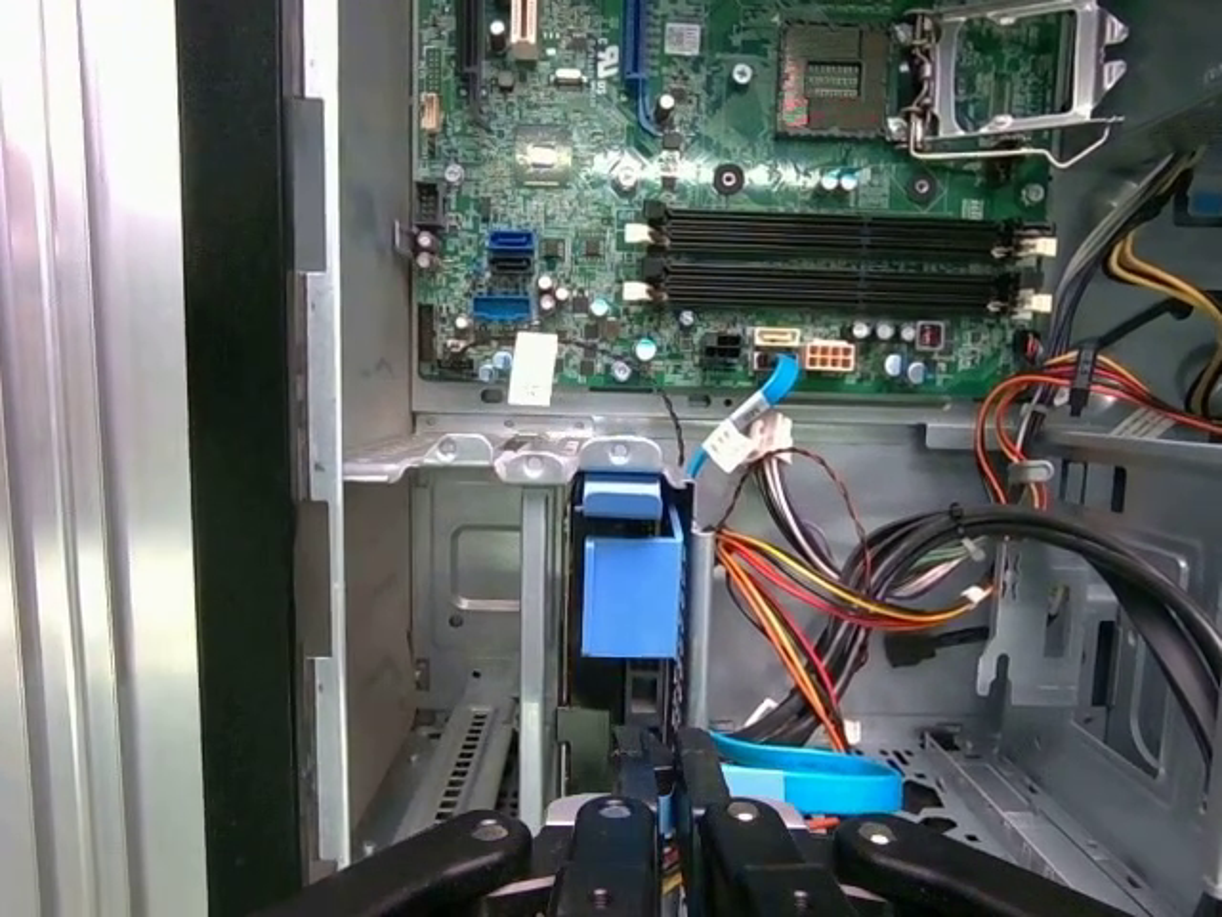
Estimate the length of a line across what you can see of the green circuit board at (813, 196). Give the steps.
Physical size ≈ 24.3 cm
Edges: (418, 190), (1044, 200)
Size in pixels = sqrt((1044 - 418)^2 + (200 - 190)^2) = 626 px
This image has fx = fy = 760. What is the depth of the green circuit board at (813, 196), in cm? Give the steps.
Distance = focal length * physical size / size in pixels = 760 * 24.3 / 626 = 29.5 cm
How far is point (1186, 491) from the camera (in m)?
0.222
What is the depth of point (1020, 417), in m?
0.299
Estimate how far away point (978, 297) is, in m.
0.293
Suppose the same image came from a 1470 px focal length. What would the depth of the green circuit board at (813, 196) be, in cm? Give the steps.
Distance = focal length * physical size / size in pixels = 1470 * 24.3 / 626 = 57.1 cm
